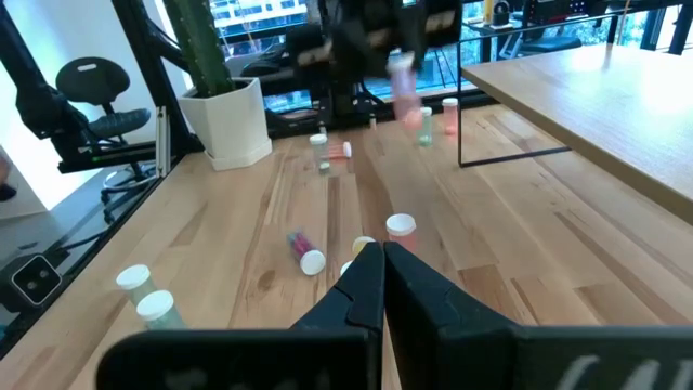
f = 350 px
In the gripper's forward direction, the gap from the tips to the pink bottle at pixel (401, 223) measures 20.3 centimetres.
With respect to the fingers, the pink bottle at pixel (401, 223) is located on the right.
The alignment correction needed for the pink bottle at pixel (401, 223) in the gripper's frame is 3.3 centimetres right and 8.4 centimetres down.
